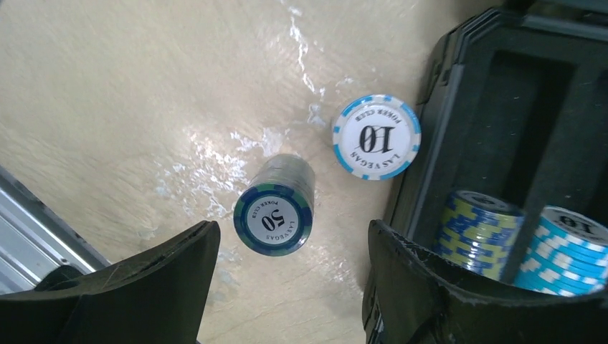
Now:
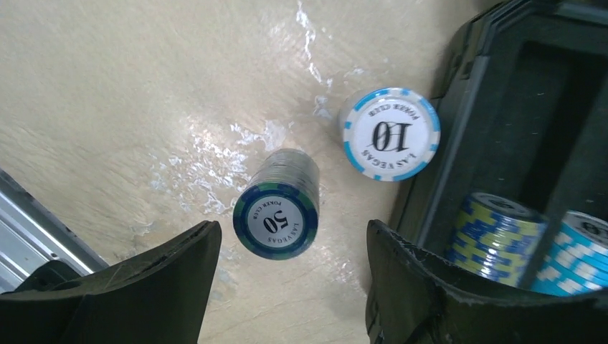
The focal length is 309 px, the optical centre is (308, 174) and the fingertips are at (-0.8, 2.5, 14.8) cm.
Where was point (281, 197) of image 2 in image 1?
[278, 197]
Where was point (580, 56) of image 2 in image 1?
[547, 63]
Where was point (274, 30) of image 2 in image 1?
[270, 44]
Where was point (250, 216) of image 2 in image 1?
[249, 216]
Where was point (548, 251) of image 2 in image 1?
[529, 243]
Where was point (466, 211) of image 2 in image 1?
[450, 207]
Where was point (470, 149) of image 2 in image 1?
[451, 149]
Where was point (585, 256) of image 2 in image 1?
[561, 246]
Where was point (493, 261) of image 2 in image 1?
[476, 253]
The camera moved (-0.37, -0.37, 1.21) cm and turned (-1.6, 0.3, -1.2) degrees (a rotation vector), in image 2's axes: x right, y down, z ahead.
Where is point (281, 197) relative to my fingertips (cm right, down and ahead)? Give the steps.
Match in image 1: (278, 197)
Lens distortion: small
With the camera's turn undone = (278, 197) rotated by (1.6, -0.3, 1.2) degrees = (276, 188)
Parallax in y = 188 − 197 = -9 px, too small to triangulate
Depth ≈ 13.2 cm
Right of the camera = (x − centre x) × depth / focal length = (281 − 308) × 13.2 / 309 = -1.2 cm
Down from the camera = (y − centre y) × depth / focal length = (197 − 174) × 13.2 / 309 = 1.0 cm
Offset = (right, down, depth) − fingertips = (-1.2, 1.0, 13.2) − (-0.8, 2.5, 14.8) = (-0.4, -1.5, -1.6) cm
Between the fingers? no
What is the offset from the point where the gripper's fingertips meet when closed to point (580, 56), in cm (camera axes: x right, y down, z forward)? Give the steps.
Match in image 1: (547, 63)
Lens distortion: small
With the camera's turn undone = (547, 63) rotated by (1.6, -0.3, 1.2) degrees = (549, 59)
Parallax in x = 549 − 580 = -31 px
Pixels from centre = 549 − 308 = 241 px
Depth = (focal length × move right − pixels from centre × move ahead) / parallax = (309 × (-0.37) − 241 × 1.21) / (-31) = (-114.33 − 291.61) / (-31) = -405.94 / (-31) = 13.1 cm
Right of the camera ≈ 11.7 cm
Down from the camera ≈ -5.1 cm
Offset = (right, down, depth) − fingertips = (11.7, -5.1, 13.1) − (-0.8, 2.5, 14.8) = (12.5, -7.6, -1.7) cm
Between the fingers? no
